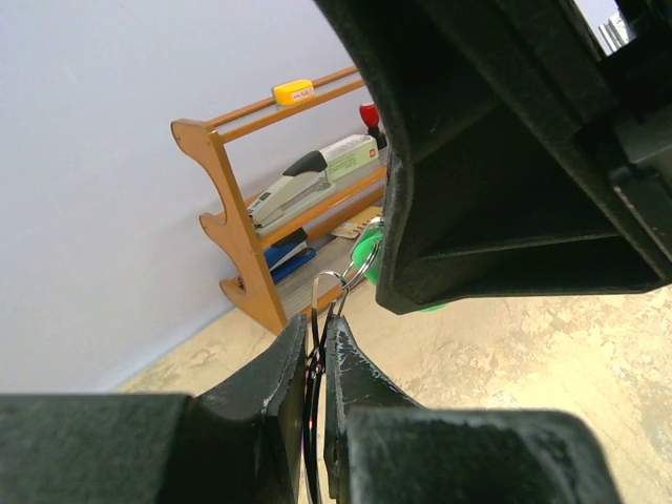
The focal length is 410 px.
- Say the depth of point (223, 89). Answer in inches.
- 24.0 in.
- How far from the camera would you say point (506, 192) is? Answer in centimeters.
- About 8.8 cm.
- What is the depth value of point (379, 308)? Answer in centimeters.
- The camera is 59.1 cm from point (379, 308).
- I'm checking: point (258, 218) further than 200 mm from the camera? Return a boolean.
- True
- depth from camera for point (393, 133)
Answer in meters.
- The depth is 0.063 m.
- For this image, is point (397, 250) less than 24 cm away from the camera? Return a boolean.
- True
